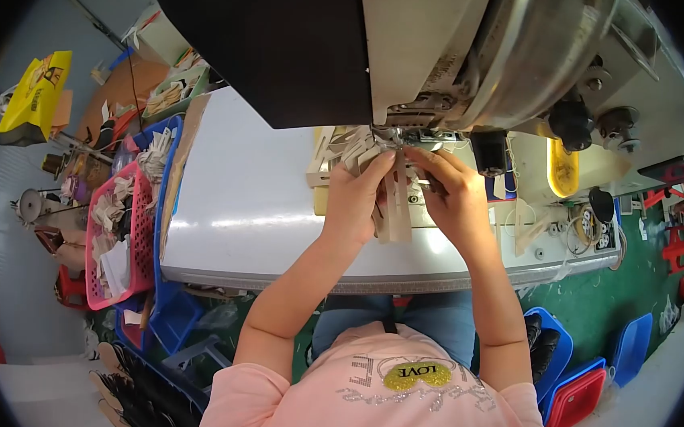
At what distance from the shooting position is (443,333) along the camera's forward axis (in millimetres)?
453

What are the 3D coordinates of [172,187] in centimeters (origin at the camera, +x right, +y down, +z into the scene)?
(-42.7, -7.0, 51.6)

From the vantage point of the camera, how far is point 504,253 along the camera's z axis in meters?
0.378

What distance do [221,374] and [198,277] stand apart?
0.961 feet

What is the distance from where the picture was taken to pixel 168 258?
0.477 metres

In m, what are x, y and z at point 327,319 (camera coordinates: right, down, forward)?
(-0.034, 0.251, 0.550)

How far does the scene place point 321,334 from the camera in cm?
53.4

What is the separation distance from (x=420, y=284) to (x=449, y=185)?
0.796 ft

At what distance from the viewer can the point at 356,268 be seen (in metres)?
0.407

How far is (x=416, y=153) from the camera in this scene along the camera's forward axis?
9.33 inches

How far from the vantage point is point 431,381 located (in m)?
0.215

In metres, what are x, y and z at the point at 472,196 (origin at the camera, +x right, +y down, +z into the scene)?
(0.122, -0.017, 0.207)

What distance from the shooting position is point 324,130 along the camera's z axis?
0.458 meters

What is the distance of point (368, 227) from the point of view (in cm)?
25.9
